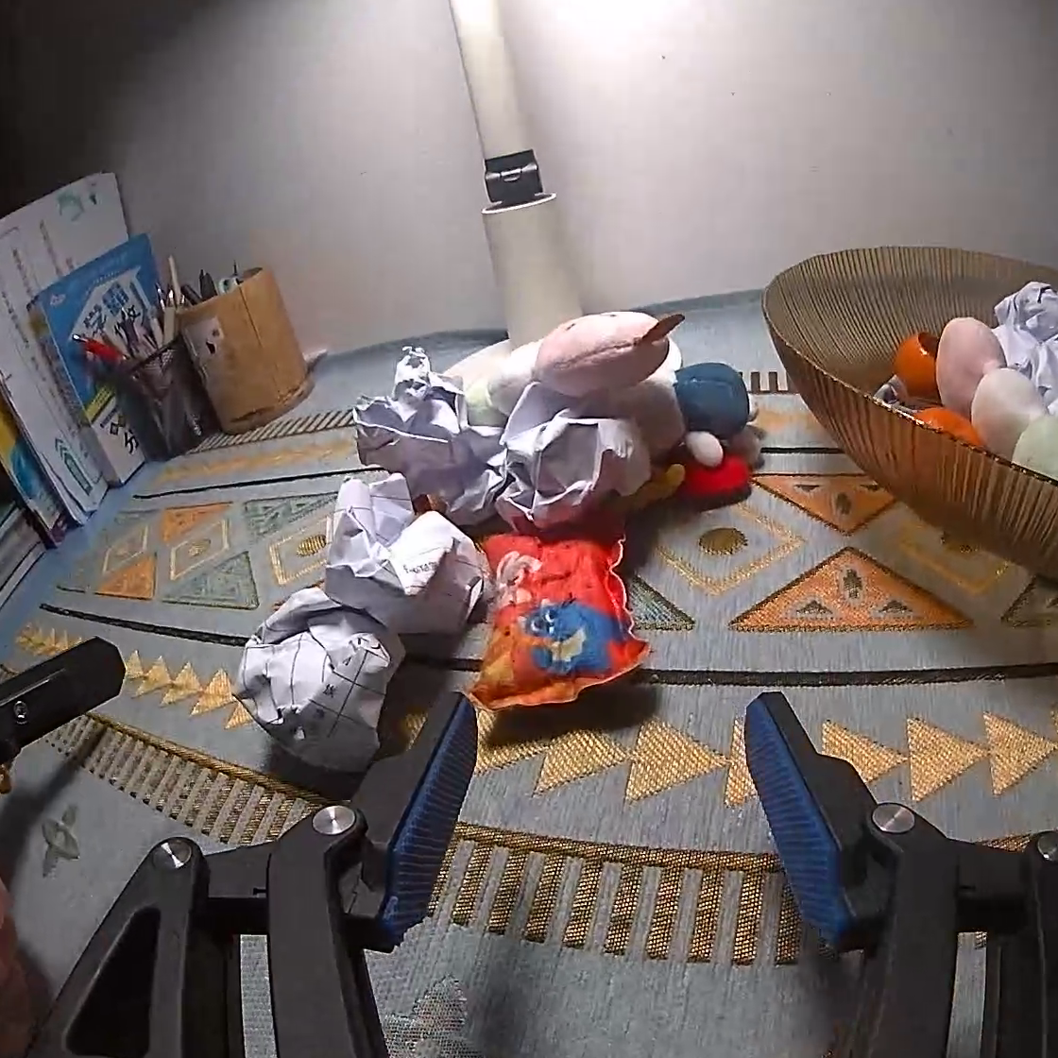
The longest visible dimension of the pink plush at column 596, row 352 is 4.8 cm.
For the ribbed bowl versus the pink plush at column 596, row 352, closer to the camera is the pink plush.
